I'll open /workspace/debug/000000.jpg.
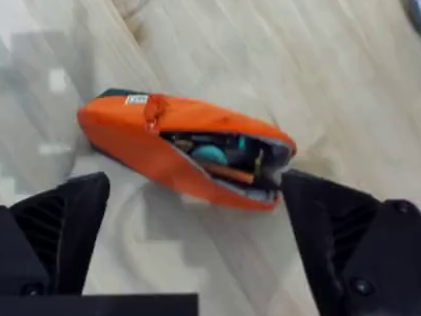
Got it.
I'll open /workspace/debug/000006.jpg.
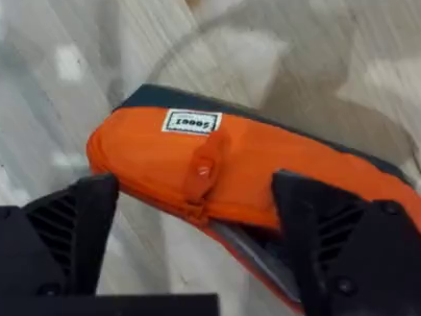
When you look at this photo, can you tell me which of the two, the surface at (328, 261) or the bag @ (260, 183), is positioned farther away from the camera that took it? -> The bag @ (260, 183) is further away.
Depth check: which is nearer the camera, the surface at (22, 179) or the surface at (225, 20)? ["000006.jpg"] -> The surface at (225, 20) is nearer.
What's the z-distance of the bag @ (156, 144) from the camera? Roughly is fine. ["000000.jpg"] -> Depth: 14 inches.
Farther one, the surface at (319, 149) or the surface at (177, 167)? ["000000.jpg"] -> Looks like the surface at (319, 149).
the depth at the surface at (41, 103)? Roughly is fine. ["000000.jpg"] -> It's roughly 18 inches from the lens.
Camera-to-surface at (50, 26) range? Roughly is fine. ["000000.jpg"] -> 18 inches.
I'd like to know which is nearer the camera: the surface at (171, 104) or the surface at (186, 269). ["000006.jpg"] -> Looks like the surface at (171, 104).
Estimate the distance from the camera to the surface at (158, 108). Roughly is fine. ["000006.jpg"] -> It's 10 inches away.
